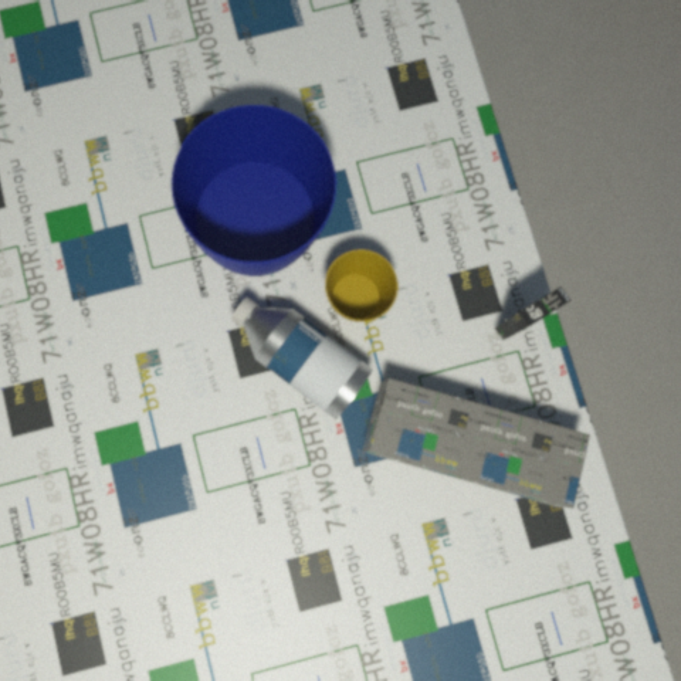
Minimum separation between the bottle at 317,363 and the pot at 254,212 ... 0.023 m
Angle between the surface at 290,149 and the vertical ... 8 degrees
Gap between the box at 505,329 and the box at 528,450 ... 0.080 m
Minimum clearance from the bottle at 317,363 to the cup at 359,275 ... 0.024 m
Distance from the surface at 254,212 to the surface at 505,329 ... 0.295 m
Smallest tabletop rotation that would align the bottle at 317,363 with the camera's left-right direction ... 37 degrees
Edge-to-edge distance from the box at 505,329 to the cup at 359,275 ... 0.115 m
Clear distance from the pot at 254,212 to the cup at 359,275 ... 0.028 m
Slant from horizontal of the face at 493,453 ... 0 degrees
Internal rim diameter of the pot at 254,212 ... 0.155 m
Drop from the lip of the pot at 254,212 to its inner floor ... 0.112 m
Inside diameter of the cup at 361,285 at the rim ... 0.071 m
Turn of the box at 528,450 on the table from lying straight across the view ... 15 degrees
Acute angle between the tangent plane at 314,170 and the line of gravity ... 8 degrees
